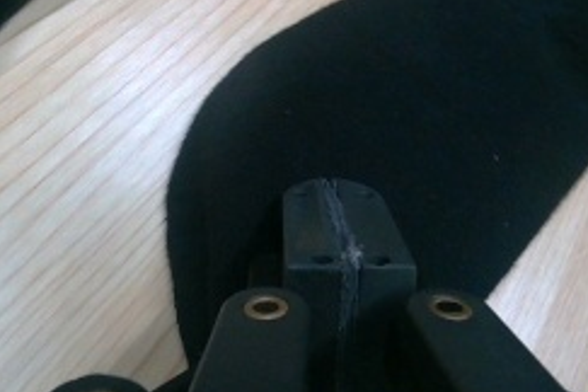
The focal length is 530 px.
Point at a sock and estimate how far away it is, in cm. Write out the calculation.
Pixel: (451, 90)
Endpoints: (339, 4), (506, 267)
Size in the image = √((506 − 339)² + (267 − 4)²) = 312 px
True size ≈ 8.3 cm
Distance from the camera = focal length × true size / size in the image = 530 × 8.3 / 312 = 14.1 cm
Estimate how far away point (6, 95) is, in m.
0.114
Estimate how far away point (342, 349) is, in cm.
7.7
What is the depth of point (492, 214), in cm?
12.7
